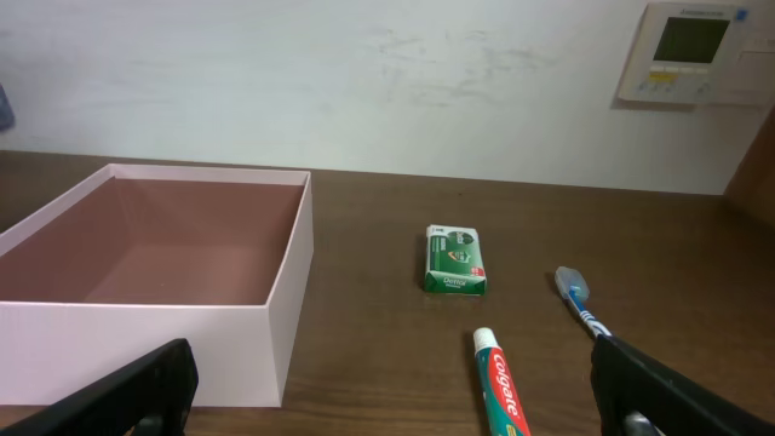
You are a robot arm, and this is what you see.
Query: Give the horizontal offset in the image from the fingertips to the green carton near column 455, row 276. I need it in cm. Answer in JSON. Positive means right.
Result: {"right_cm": 6.5}
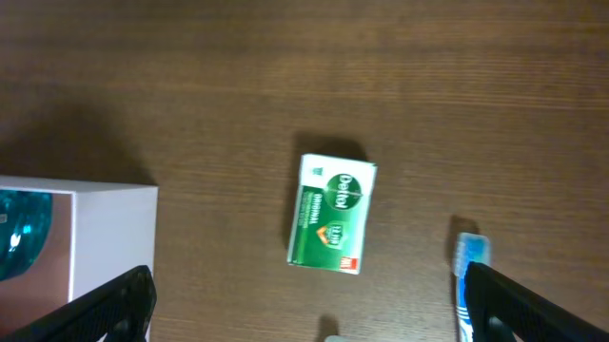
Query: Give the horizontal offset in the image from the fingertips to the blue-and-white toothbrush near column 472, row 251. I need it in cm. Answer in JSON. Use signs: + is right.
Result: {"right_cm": 13.5}
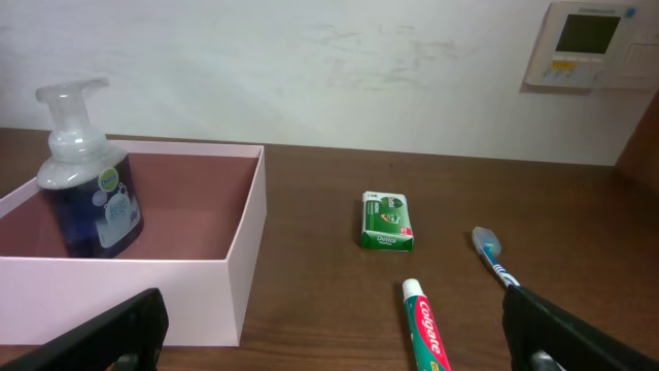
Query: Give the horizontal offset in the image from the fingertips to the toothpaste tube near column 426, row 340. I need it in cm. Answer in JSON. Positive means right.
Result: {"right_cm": 7.7}
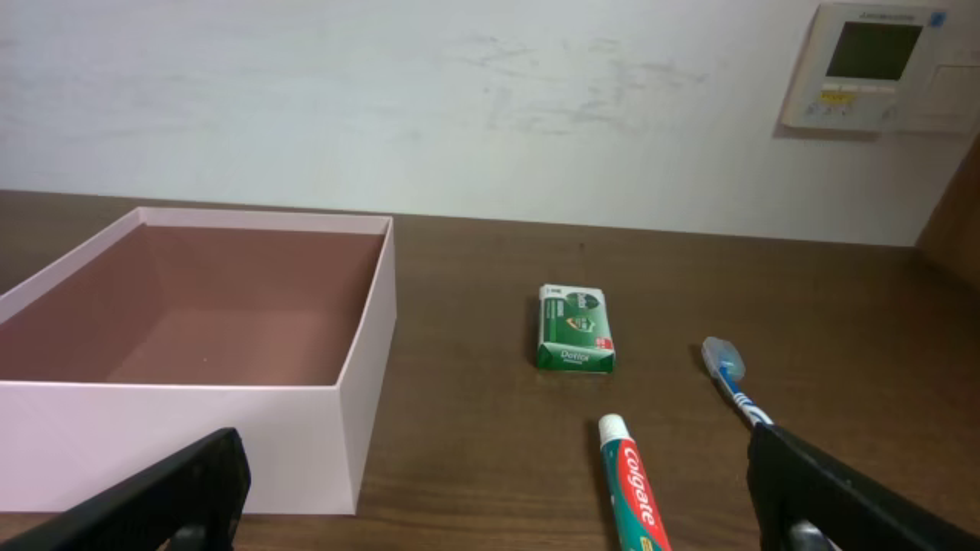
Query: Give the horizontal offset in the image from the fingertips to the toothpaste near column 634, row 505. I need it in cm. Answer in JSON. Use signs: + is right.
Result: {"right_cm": 7.7}
